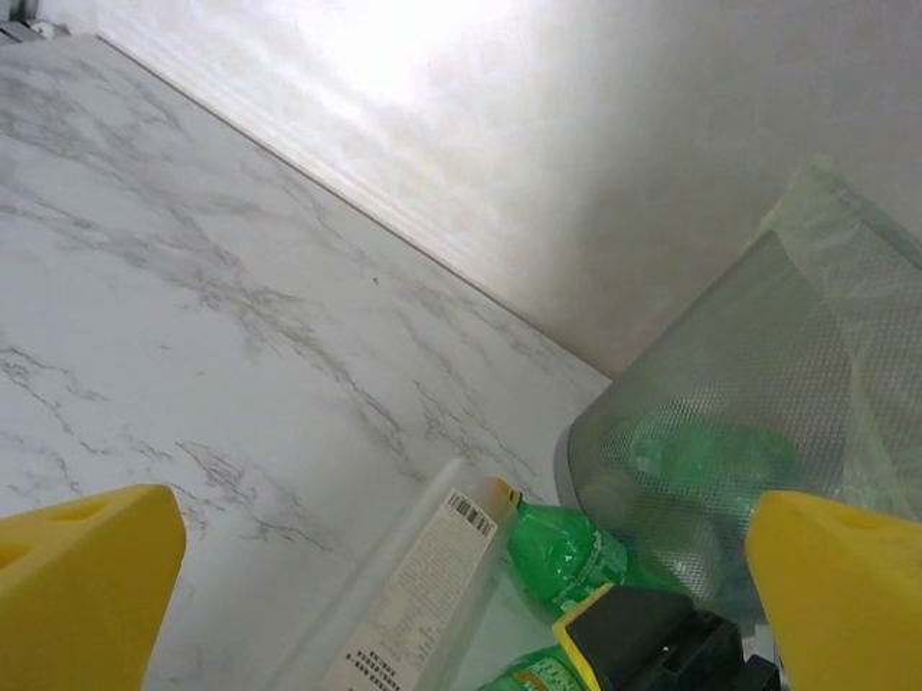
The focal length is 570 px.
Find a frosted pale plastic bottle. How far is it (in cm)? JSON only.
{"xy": [389, 634], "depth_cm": 23.1}
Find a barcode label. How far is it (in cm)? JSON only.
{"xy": [458, 503], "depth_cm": 30.1}
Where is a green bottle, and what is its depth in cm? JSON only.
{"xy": [542, 670], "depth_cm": 26.8}
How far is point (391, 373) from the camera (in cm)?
43.1
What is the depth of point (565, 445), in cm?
47.6
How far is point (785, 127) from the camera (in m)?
0.475
